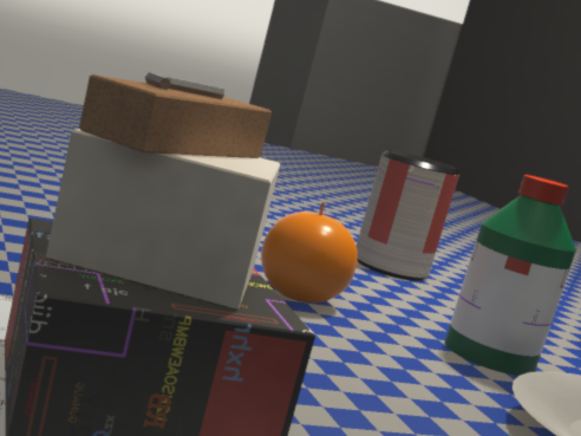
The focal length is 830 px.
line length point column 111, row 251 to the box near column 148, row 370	0.047 m
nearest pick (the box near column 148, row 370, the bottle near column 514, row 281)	the box
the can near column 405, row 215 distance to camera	0.774 m
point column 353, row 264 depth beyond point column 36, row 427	0.335 m
